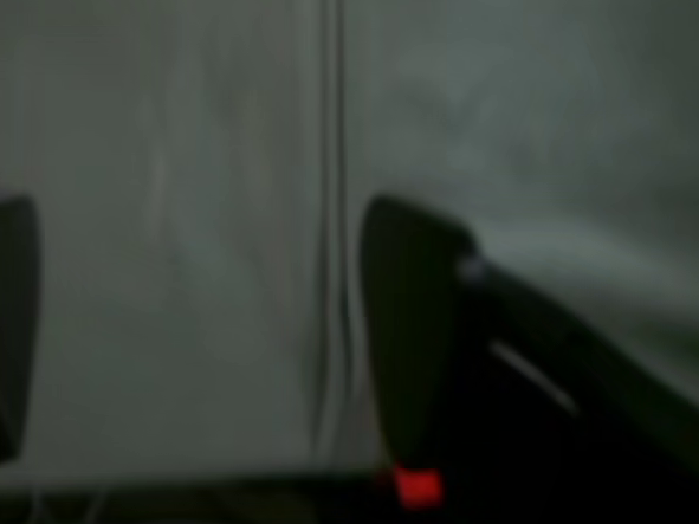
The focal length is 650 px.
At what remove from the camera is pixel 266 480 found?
0.195m

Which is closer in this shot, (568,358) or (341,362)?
(568,358)

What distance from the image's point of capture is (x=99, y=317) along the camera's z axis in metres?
0.183

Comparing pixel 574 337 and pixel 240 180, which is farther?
pixel 240 180

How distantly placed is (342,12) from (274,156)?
0.190 ft

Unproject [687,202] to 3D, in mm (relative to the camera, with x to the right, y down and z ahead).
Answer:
(117, -20, 267)

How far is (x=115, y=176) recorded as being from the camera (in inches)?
7.56

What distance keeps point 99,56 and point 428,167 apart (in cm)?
11.4

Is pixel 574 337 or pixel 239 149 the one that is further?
pixel 239 149

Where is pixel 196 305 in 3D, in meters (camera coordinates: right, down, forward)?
(-0.047, 0.014, 0.195)

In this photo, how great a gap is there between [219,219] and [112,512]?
0.312 feet

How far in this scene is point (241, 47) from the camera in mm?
215

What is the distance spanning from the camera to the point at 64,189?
0.185 metres

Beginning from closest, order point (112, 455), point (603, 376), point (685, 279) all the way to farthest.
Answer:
point (603, 376) < point (112, 455) < point (685, 279)

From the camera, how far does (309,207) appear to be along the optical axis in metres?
0.213

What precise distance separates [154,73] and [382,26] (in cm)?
8.1

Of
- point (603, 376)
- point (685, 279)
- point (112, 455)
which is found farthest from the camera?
point (685, 279)

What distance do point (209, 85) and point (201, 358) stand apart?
0.290 ft

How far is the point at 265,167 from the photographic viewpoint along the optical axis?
21.0cm

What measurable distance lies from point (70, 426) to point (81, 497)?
2.1 centimetres

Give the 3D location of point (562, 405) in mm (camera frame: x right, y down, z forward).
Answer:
(21, 15, 74)

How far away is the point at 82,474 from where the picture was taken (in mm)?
175

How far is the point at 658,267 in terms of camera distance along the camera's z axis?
0.256m
